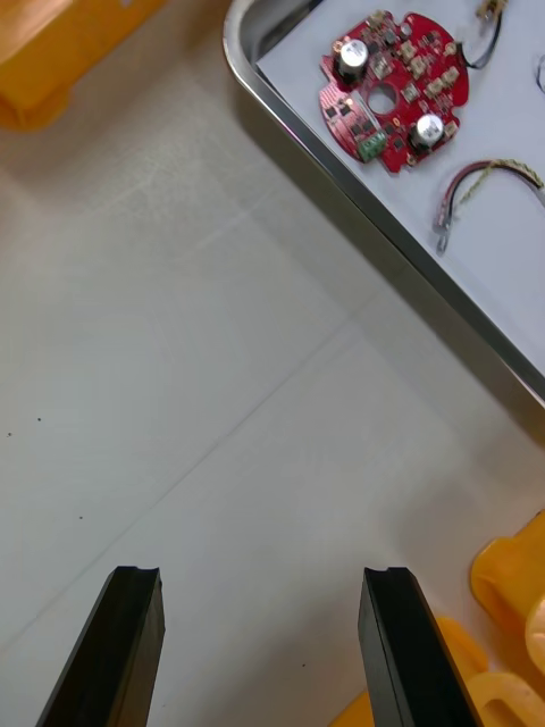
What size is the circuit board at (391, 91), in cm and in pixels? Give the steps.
Real size ≈ 8.9 cm
Edges: (333, 134), (455, 45)
Size in the image = √((455 - 333)² + (134 - 45)²) = 151 px
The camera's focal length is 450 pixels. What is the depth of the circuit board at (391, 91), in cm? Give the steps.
Depth = focal length · real size / size in the image = 450 · 8.9 / 151 = 26.5 cm
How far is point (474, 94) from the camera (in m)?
0.29
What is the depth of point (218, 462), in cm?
27.6
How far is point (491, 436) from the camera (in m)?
0.30
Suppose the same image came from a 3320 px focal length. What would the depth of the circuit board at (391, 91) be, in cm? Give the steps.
Depth = focal length · real size / size in the image = 3320 · 8.9 / 151 = 195.7 cm
